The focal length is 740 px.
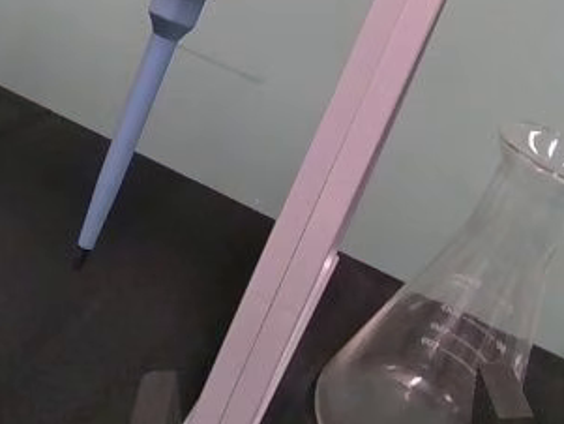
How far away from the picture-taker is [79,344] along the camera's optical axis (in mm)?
322

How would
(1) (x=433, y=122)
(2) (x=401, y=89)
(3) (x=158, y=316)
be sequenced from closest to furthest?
(2) (x=401, y=89), (3) (x=158, y=316), (1) (x=433, y=122)

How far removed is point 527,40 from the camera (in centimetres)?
60.5

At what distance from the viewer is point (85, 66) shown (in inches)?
30.39

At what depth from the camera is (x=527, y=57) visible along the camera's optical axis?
0.611m

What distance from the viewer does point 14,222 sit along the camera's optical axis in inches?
14.67

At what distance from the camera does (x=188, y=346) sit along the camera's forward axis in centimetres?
34.2

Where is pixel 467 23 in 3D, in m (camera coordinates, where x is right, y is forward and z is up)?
(0.158, 0.616, 0.161)

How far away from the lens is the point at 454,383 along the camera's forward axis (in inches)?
10.69

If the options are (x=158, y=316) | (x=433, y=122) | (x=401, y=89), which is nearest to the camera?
(x=401, y=89)

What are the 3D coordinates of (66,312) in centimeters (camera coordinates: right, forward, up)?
(-9.6, 33.3, -4.4)

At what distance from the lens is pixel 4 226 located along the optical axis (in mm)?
368

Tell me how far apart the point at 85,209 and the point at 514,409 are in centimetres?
28.7

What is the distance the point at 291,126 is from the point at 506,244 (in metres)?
0.468

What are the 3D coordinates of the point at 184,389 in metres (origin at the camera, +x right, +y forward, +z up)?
(-0.041, 0.320, -0.074)

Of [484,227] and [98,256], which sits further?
[98,256]

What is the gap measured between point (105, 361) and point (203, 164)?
0.464 m

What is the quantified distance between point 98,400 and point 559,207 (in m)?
0.190

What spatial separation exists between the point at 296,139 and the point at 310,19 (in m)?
0.118

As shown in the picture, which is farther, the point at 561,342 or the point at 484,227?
the point at 561,342

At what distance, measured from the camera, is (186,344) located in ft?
1.124

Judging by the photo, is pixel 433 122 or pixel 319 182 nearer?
pixel 319 182

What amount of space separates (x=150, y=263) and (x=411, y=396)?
0.158 meters
